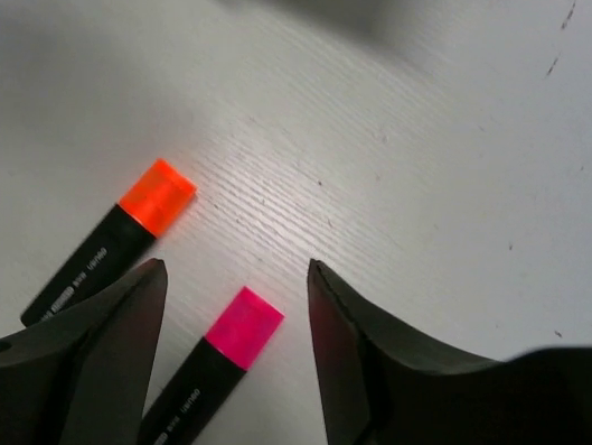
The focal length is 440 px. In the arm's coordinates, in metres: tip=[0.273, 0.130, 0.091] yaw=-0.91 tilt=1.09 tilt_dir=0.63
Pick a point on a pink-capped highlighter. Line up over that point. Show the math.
Pink-capped highlighter: at (233, 343)
Where the gripper would land: (233, 282)
Error right in the image ≈ 0.000 m
Error up in the image ≈ -0.029 m
Image right, in the arm's axes = (cos(yaw), sin(yaw)) = (cos(-0.91), sin(-0.91)) = (0.614, -0.790)
Image up, in the arm's axes = (-sin(yaw), cos(yaw)) = (0.790, 0.614)
Move = error right × image right + error up × image up = 0.000 × (0.614, -0.790) + (-0.029) × (0.790, 0.614) = (-0.023, -0.018) m
Target = tip + move = (0.273, 0.130) + (-0.023, -0.018) = (0.250, 0.112) m
Length of the move = √((-0.023)² + (-0.018)²) = 0.029 m
Lined up to begin with (within 0.02 m)? 0.029 ≥ 0.02, so no
